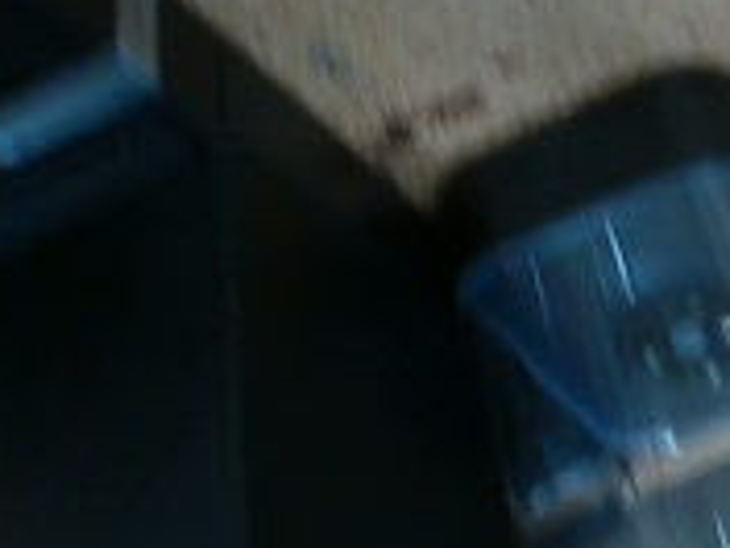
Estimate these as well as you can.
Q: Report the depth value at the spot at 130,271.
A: 22.3cm or so.
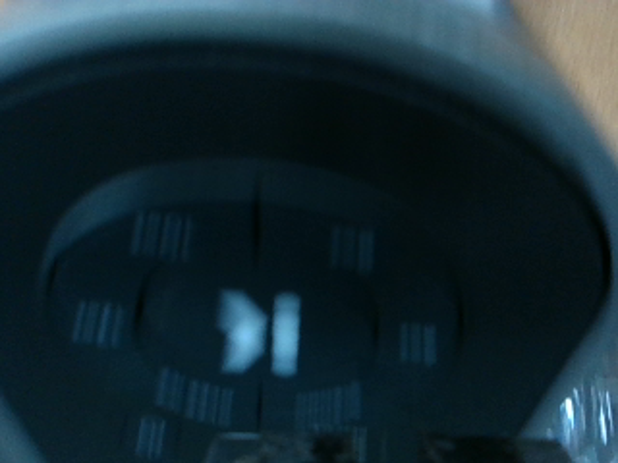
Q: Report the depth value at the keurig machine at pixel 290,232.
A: 8.1cm or so.
